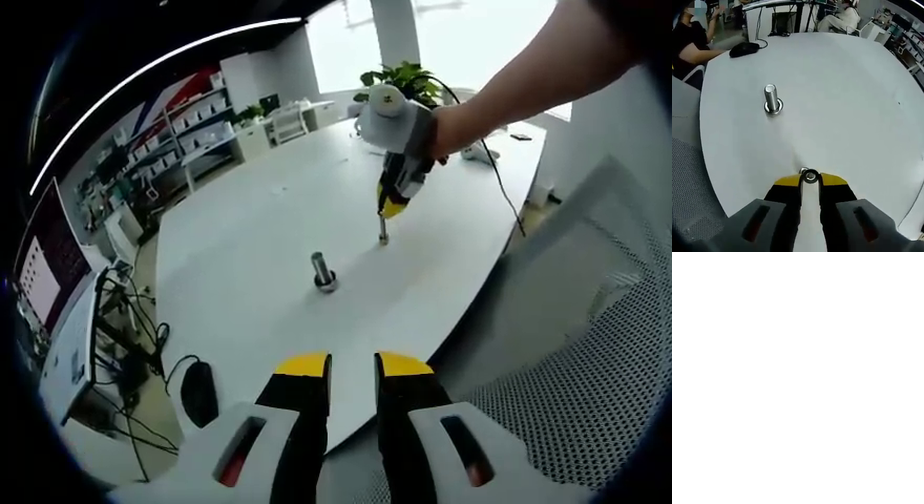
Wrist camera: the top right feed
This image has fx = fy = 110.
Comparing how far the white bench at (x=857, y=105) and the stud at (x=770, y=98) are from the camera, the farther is the white bench.
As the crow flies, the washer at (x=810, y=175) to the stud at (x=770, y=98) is 13 cm.
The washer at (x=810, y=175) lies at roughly 12 cm from the camera.
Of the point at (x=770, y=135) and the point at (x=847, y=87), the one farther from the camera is the point at (x=847, y=87).
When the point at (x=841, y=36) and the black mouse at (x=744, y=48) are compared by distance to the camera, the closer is the black mouse at (x=744, y=48).
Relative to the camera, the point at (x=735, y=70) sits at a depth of 26 cm.
